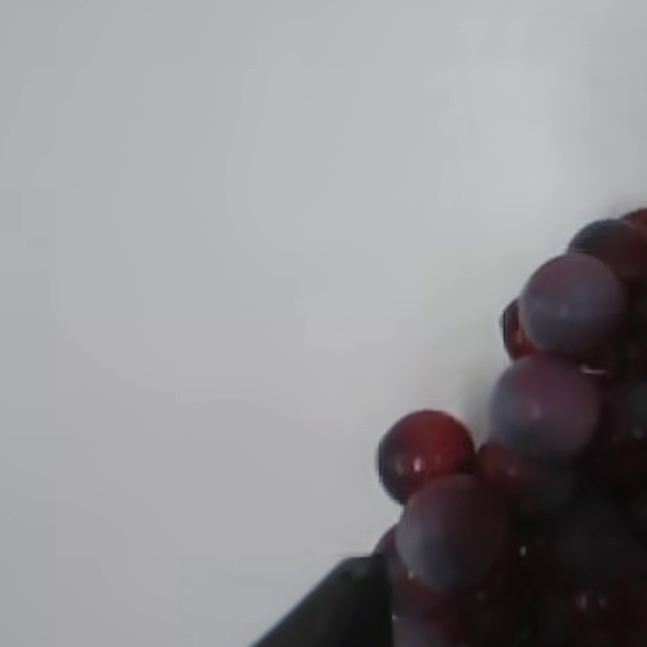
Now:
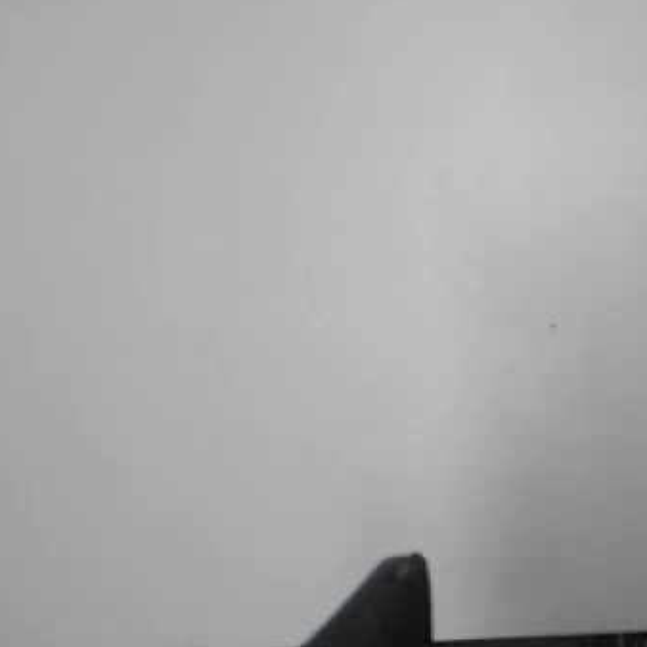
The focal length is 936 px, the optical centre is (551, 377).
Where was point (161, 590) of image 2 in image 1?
out of view
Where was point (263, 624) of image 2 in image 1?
out of view
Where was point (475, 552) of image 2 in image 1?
out of view
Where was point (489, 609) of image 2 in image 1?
out of view
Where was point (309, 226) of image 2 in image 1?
out of view
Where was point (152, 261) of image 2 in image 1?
out of view
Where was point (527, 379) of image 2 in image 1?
out of view
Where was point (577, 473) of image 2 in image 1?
out of view
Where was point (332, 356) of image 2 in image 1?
out of view
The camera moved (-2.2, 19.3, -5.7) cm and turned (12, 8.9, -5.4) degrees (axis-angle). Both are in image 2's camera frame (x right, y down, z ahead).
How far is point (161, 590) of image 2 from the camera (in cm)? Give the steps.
Match in image 1: out of view, so can't triangulate
Depth by eye ≈ 23.9 cm
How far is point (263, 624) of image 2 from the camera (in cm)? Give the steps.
Match in image 1: out of view, so can't triangulate
Depth by eye ≈ 23.8 cm
